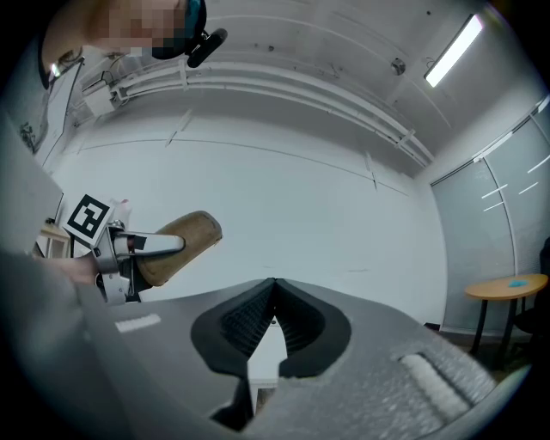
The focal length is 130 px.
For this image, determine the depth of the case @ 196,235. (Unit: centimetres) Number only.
20.8
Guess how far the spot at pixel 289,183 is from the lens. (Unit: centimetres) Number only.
108.2
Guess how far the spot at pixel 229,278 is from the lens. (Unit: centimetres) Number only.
79.7
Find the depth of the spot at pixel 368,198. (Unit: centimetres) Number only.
121.7
